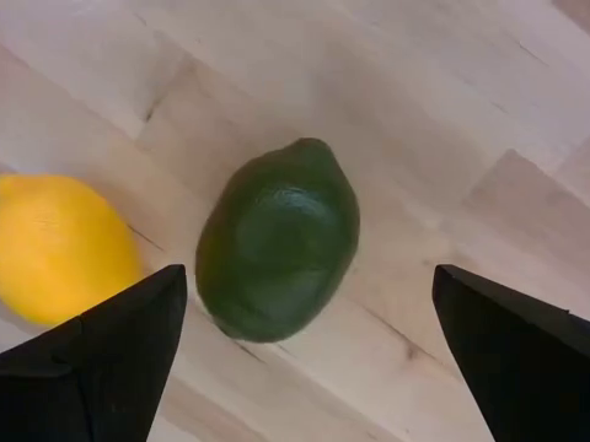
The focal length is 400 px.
The yellow lemon at <58, 252> sits 3.7 inches from the gripper's fingertips.
The gripper is lined up with the pebbled dark green lime at <277, 247> once it moves 0.5 inches to the left and 0.2 inches up.
The z-distance from the camera to the pebbled dark green lime at <277, 247> is 4.8 inches.
